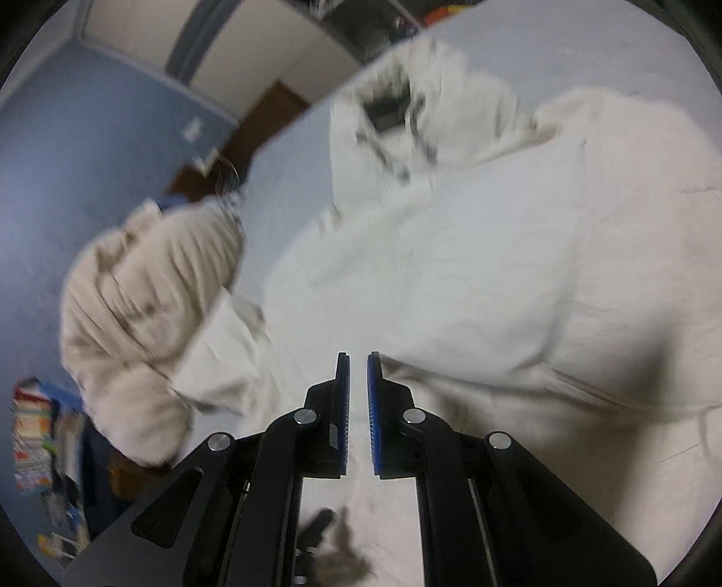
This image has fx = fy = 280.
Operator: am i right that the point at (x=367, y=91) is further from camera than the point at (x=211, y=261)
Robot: No
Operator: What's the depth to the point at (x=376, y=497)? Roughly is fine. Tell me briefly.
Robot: 177 mm.
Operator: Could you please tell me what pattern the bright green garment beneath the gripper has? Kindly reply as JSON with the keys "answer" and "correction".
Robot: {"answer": null, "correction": "The garment beneath the gripper is not bright green; it is white or off-white and looks plain."}
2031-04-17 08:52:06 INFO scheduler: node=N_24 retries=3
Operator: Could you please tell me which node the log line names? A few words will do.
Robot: The node is N_24.
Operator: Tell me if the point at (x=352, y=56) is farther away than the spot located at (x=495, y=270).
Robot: Yes
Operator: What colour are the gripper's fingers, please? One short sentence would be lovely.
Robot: The gripper's fingers are black.
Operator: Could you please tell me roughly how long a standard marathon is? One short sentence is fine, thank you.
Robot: A standard marathon is about 42.2 kilometres long.
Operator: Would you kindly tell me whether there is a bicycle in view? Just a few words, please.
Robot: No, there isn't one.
